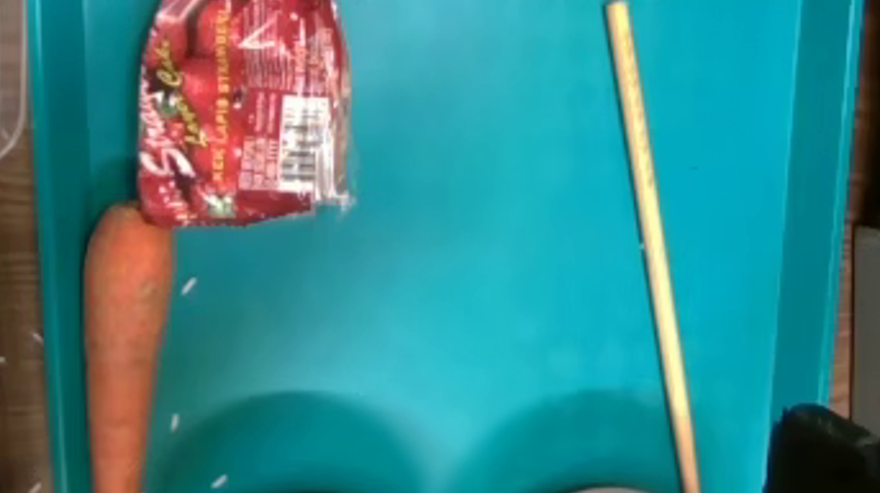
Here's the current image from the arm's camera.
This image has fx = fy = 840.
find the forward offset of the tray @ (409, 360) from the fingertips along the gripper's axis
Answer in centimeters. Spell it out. Eighteen centimetres.
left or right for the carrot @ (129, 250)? Left.
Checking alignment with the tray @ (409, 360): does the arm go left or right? Right.
